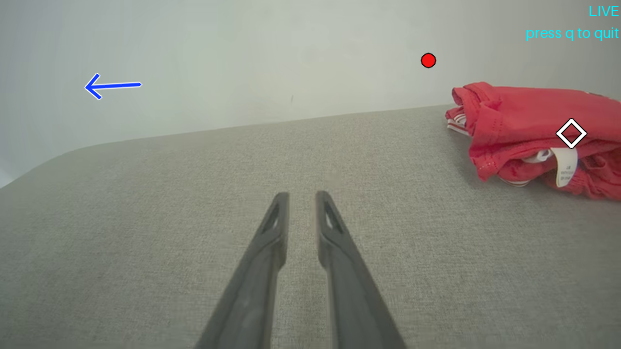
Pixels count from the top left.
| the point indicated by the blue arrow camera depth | 62 cm. |
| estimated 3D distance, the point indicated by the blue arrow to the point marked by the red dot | 87 cm. |
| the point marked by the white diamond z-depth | 17 cm. |
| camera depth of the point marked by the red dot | 52 cm. |
